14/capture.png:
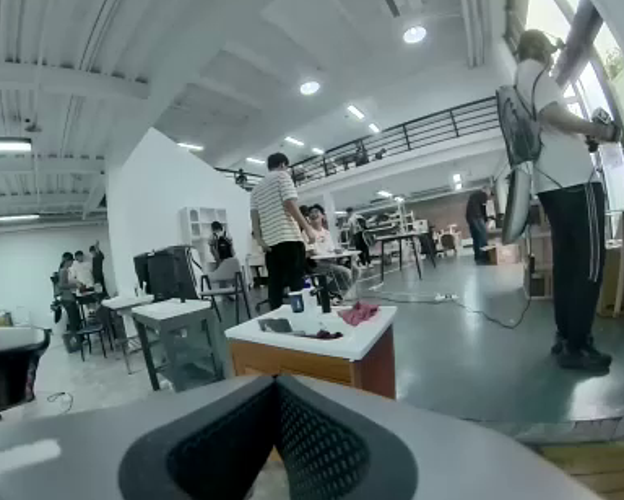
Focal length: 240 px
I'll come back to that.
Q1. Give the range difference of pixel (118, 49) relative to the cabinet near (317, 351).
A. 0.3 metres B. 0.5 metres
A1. B

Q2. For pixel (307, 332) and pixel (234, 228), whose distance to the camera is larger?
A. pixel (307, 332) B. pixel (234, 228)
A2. B

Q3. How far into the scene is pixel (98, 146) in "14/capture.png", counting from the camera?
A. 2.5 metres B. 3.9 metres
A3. A

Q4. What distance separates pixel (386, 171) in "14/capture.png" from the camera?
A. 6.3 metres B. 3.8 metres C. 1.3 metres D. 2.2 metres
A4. A

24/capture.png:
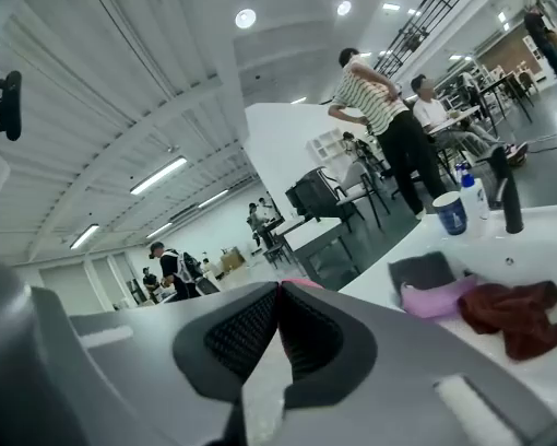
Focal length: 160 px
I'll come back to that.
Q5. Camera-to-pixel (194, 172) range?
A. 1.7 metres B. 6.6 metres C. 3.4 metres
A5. C

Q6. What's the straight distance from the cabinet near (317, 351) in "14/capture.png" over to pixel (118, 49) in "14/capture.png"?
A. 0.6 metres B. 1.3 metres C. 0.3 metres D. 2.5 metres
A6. D

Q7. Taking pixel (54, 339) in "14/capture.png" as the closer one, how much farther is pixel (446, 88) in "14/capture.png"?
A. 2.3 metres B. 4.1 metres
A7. A

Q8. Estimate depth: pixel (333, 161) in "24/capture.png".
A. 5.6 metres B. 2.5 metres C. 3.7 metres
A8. C

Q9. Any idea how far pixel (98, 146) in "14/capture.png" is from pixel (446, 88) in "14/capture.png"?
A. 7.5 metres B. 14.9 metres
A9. A

